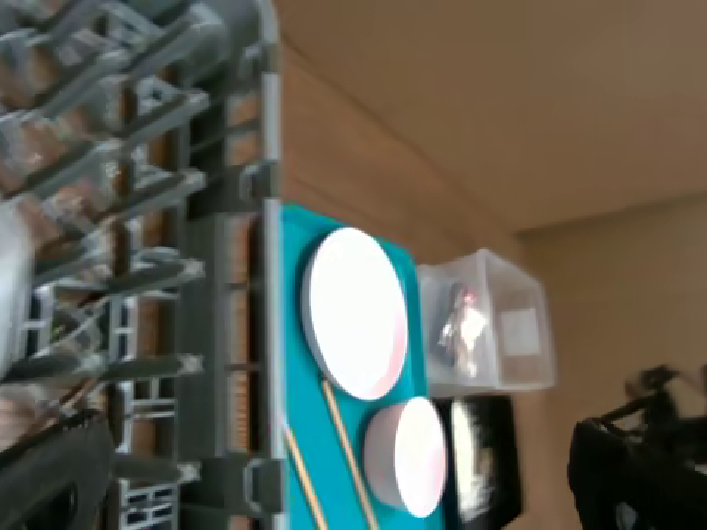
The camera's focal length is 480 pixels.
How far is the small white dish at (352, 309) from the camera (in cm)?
51.3
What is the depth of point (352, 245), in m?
0.527
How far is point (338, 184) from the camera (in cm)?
56.3
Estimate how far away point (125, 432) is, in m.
0.287
